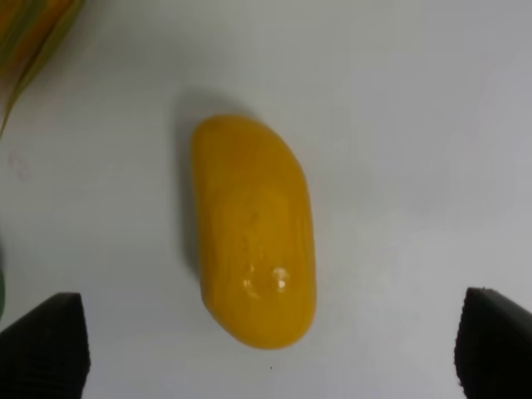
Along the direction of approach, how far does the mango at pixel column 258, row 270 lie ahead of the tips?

106 millimeters.

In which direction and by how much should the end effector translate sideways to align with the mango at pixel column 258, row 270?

Left 7 millimeters.

